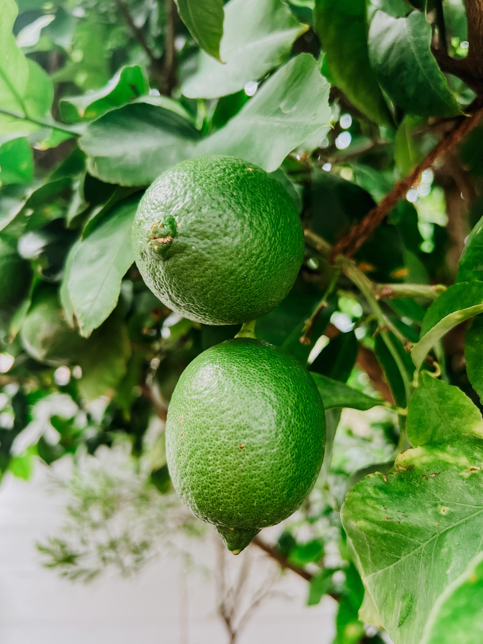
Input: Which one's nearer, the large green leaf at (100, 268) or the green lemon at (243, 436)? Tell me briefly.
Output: It's the green lemon.
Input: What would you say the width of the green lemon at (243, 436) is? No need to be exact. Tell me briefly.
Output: 61 millimeters, roughly.
